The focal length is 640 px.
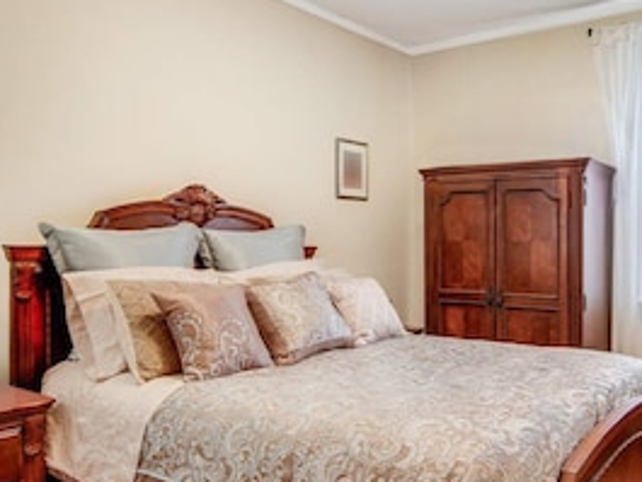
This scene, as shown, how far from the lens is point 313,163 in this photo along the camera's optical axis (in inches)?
163

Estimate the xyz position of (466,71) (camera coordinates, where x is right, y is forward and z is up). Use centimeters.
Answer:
(109, 460, 126)

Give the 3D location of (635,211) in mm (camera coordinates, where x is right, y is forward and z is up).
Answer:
(1916, 3643, 177)

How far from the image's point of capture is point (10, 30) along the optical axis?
2826 millimetres

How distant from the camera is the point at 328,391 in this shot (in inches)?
83.7

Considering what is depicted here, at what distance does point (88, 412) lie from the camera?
244cm

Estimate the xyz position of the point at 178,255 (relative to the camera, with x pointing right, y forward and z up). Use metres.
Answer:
(-0.62, 3.05, -0.06)

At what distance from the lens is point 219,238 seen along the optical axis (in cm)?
325

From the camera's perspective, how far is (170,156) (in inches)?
133

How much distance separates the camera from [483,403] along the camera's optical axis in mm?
1905

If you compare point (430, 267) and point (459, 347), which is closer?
point (459, 347)

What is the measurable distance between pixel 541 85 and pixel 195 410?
3.23m

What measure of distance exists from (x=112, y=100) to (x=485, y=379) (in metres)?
2.12

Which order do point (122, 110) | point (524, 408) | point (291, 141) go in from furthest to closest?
point (291, 141) > point (122, 110) > point (524, 408)

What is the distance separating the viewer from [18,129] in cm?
285

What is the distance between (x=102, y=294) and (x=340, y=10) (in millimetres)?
2518

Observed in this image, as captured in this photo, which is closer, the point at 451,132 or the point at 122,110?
the point at 122,110

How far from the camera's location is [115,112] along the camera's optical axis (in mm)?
3155

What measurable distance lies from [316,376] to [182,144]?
5.32 ft

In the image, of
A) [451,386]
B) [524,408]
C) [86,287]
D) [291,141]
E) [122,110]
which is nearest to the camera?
[524,408]

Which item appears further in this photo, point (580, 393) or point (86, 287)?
point (86, 287)

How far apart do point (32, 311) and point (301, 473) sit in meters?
1.55

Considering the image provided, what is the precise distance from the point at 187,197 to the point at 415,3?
1902 millimetres
